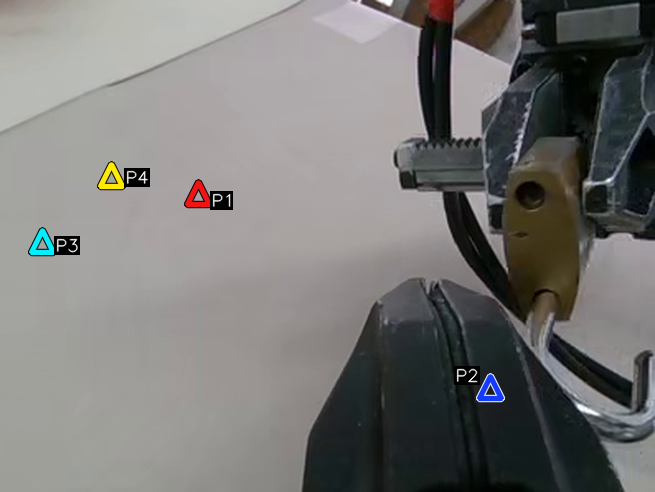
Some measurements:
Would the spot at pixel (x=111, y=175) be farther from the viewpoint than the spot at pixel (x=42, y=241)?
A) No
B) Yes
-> B) Yes
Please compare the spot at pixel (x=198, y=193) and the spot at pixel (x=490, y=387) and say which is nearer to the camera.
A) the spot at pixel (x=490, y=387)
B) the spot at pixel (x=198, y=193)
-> A) the spot at pixel (x=490, y=387)
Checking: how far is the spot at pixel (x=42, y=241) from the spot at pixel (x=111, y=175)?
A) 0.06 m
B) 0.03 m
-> A) 0.06 m
